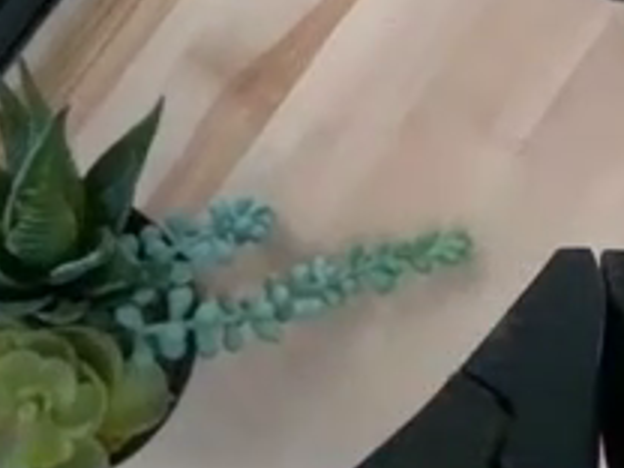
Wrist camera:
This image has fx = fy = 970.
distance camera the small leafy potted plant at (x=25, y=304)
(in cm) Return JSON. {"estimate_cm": 32.2}
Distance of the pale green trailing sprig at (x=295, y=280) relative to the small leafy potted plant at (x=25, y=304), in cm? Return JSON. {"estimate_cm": 9.9}
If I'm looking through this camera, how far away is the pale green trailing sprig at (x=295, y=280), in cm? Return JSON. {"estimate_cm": 38.1}
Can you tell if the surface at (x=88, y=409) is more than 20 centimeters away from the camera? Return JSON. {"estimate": true}
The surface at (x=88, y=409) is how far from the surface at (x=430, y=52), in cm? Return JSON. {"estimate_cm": 17.6}
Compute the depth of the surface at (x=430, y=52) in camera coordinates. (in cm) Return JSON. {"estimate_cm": 38.1}
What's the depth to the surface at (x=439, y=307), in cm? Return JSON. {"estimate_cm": 38.6}
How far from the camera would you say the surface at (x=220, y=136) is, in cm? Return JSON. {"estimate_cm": 39.3}
